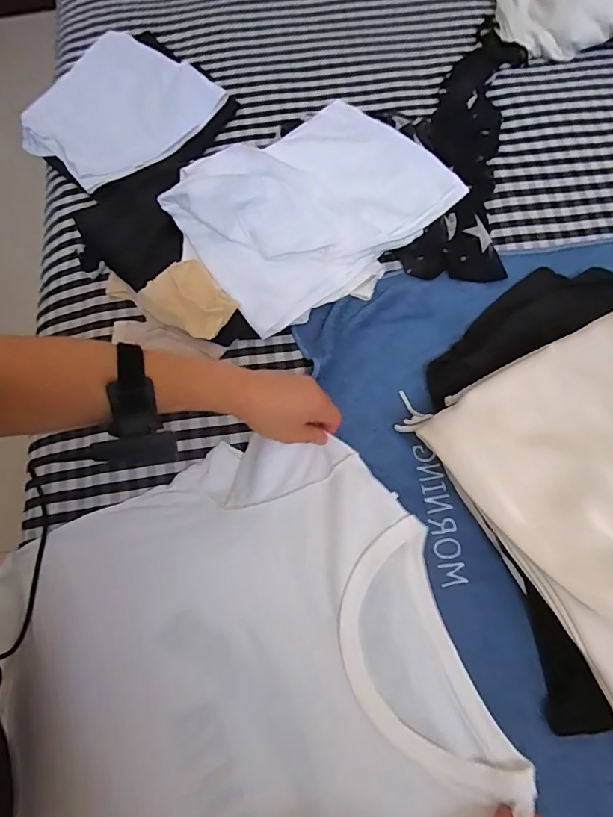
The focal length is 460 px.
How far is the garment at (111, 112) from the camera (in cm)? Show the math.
Edges: (71, 176), (188, 62)
Actual size: about 25.5 cm
Apparent size = sqrt((188 - 71)^2 + (176 - 62)^2) = 163 px
Depth = focal length * actual size / apparent size = 460 * 25.5 / 163 = 72.0 cm
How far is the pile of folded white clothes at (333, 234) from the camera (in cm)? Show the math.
Edges: (225, 293), (422, 146)
Actual size: about 32.2 cm
Apparent size = sqrt((422 - 225)^2 + (293 - 146)^2) = 246 px
Depth = focal length * actual size / apparent size = 460 * 32.2 / 246 = 60.2 cm
